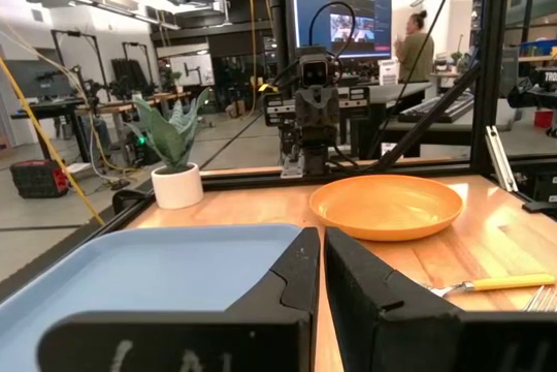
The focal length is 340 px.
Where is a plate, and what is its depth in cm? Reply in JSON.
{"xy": [385, 205], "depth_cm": 61.8}
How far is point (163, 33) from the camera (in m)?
5.305
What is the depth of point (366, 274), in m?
0.073
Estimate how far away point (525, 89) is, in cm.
87.6
